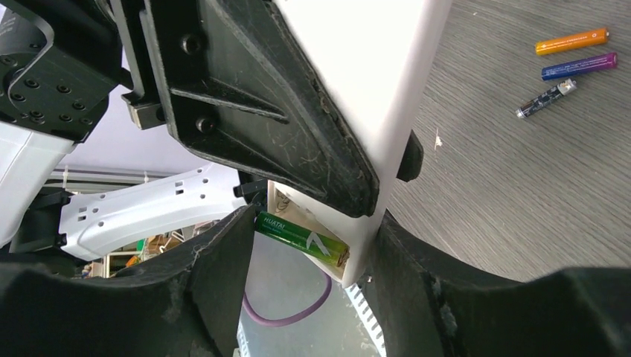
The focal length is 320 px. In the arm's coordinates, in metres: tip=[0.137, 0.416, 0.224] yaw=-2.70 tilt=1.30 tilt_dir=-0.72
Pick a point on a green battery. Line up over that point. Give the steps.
Green battery: at (325, 248)
Where the gripper would land: (519, 229)
Offset right in the image: about 0.017 m, after correcting for the viewing angle (in raw pixels, the point is left of the landing spot)
Offset up in the image: about -0.015 m
Image right, in the arm's axes = (cos(yaw), sin(yaw)) = (cos(-2.70), sin(-2.70)) = (-0.904, -0.427)
Image up, in the arm's axes = (-sin(yaw), cos(yaw)) = (0.427, -0.904)
Move = offset right * image right + offset up * image up = 0.017 * (-0.904, -0.427) + (-0.015) * (0.427, -0.904) = (-0.022, 0.006) m
Target = tip + move = (0.137, 0.416) + (-0.022, 0.006) = (0.115, 0.422) m
Distance to move = sqrt((-0.022)^2 + 0.006^2) = 0.023 m
Lined up to begin with (within 0.02 m)? 0.023 >= 0.02, so no
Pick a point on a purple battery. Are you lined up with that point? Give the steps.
Purple battery: at (601, 62)
Where the gripper would land: (519, 229)
Offset right in the image: about 0.071 m
Offset up in the image: about 0.111 m
Image right, in the arm's axes = (cos(yaw), sin(yaw)) = (cos(-2.70), sin(-2.70)) = (-0.904, -0.427)
Image up, in the arm's axes = (-sin(yaw), cos(yaw)) = (0.427, -0.904)
Move = offset right * image right + offset up * image up = 0.071 * (-0.904, -0.427) + 0.111 * (0.427, -0.904) = (-0.017, -0.131) m
Target = tip + move = (0.137, 0.416) + (-0.017, -0.131) = (0.120, 0.285) m
Distance to move = sqrt((-0.017)^2 + (-0.131)^2) = 0.132 m
Lined up (within 0.02 m)? 0.132 >= 0.02, so no
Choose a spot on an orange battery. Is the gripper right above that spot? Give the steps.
Orange battery: at (592, 37)
Where the gripper would land: (519, 229)
Offset right in the image: about 0.070 m
Offset up in the image: about 0.132 m
Image right, in the arm's axes = (cos(yaw), sin(yaw)) = (cos(-2.70), sin(-2.70)) = (-0.904, -0.427)
Image up, in the arm's axes = (-sin(yaw), cos(yaw)) = (0.427, -0.904)
Move = offset right * image right + offset up * image up = 0.070 * (-0.904, -0.427) + 0.132 * (0.427, -0.904) = (-0.007, -0.149) m
Target = tip + move = (0.137, 0.416) + (-0.007, -0.149) = (0.130, 0.267) m
Distance to move = sqrt((-0.007)^2 + (-0.149)^2) = 0.149 m
Lined up (within 0.02 m)? 0.149 >= 0.02, so no
